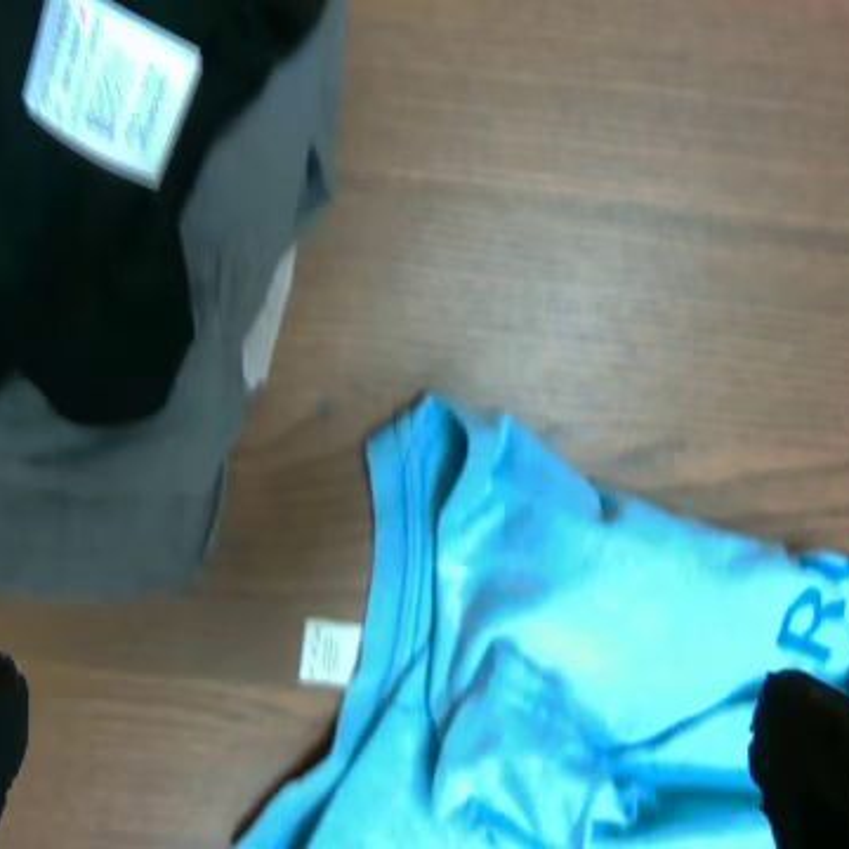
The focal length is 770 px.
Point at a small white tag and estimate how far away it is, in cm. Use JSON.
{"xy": [112, 81], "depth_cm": 14.2}
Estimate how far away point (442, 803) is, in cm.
31.9
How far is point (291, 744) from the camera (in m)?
0.323
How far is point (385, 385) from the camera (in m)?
0.309
